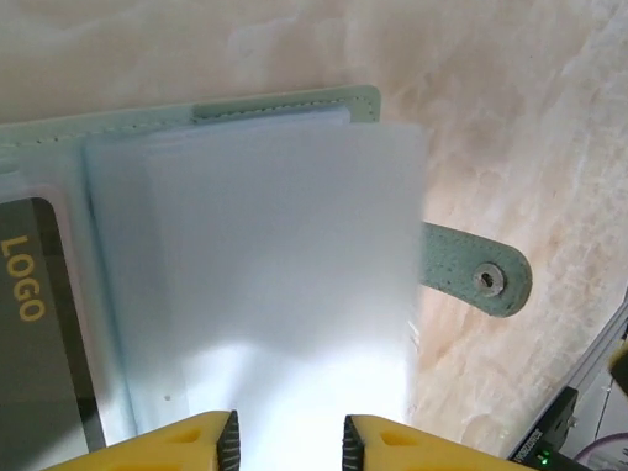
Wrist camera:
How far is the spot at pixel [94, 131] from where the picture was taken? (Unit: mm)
87mm.
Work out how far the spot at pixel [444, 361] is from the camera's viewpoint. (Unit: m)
0.231m.
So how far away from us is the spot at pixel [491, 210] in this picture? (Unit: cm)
22.3cm.
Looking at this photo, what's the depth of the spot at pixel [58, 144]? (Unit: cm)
8.2cm.
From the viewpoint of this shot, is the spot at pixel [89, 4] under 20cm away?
Yes.
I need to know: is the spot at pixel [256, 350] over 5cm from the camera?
Yes.
